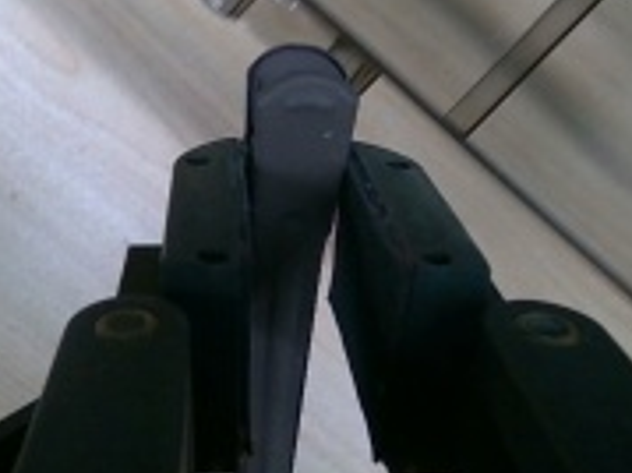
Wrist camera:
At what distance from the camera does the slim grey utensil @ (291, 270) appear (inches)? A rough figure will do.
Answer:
4 inches
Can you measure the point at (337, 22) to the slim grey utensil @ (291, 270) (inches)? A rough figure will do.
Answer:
5 inches
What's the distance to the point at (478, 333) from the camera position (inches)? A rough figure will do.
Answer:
3 inches
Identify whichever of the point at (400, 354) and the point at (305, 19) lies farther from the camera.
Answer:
The point at (305, 19)
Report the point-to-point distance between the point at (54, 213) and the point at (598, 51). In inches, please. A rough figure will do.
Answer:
6 inches
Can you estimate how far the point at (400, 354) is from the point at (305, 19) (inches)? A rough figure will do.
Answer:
6 inches
